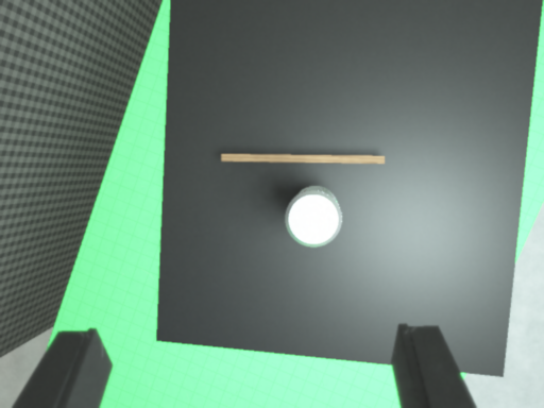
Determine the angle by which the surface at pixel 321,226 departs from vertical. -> 90 deg.
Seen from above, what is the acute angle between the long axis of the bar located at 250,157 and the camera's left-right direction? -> 1 deg.
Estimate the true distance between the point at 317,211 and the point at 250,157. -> 14.8 centimeters.
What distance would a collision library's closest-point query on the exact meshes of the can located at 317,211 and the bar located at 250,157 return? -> 2.8 centimeters.
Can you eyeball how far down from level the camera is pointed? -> 82 deg.
